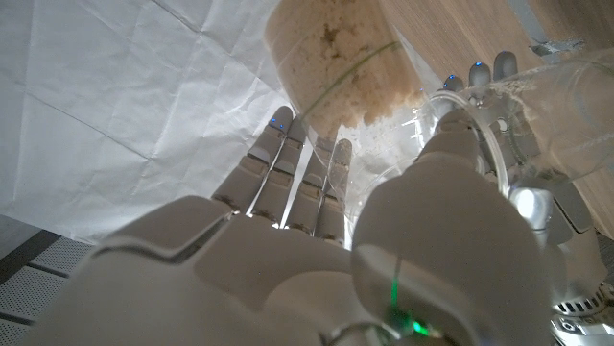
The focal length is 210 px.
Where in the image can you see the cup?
(566, 106)

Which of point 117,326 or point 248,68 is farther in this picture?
point 248,68

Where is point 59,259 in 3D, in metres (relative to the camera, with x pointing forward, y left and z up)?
(1.050, 1.235, -0.356)

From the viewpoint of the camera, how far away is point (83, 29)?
0.412 meters

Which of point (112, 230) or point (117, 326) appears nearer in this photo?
point (117, 326)

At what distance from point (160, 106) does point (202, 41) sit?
0.166 metres

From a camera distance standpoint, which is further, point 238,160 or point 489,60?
point 238,160

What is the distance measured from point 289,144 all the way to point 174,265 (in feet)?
0.282

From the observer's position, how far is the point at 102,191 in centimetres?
54.3

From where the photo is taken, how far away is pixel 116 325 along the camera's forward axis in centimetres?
4.5

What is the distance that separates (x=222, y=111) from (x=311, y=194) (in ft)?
1.459

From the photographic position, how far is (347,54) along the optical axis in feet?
0.311

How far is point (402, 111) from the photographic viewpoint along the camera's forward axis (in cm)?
10.0

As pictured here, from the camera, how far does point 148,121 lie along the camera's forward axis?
49.2 centimetres

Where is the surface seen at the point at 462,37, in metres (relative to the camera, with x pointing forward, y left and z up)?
(0.325, -0.232, 0.202)

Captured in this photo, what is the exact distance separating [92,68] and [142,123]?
122 millimetres

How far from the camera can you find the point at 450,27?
329 millimetres

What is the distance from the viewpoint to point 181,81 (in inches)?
18.10
